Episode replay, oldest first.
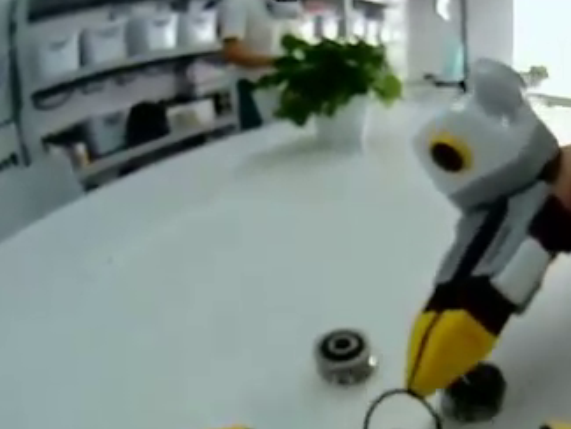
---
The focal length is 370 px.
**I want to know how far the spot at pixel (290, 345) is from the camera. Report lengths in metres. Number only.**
0.288

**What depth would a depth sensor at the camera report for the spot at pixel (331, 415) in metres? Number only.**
0.215

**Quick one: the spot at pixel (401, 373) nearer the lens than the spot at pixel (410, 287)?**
Yes.

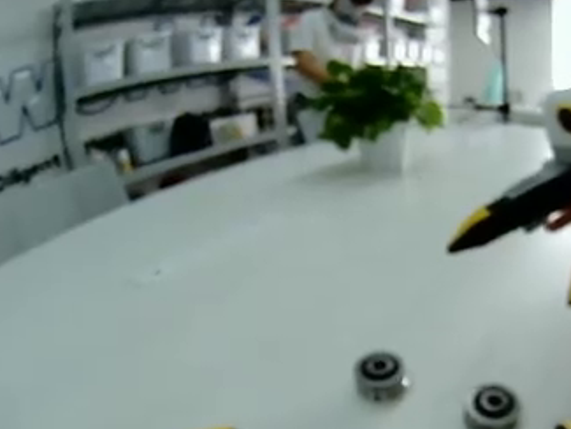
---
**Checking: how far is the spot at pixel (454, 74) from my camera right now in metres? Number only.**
4.694

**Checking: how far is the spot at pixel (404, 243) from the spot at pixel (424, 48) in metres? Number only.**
4.294

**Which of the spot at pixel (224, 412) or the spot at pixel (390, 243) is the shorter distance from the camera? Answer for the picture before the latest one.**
spot at pixel (224, 412)

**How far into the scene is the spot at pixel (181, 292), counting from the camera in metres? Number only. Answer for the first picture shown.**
0.398

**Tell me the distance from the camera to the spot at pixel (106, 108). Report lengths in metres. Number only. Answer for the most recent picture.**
2.389

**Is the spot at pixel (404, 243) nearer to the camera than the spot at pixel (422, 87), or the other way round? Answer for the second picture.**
spot at pixel (404, 243)

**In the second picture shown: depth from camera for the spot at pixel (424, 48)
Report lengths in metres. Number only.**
4.002

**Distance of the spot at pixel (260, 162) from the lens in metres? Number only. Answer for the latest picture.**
1.315

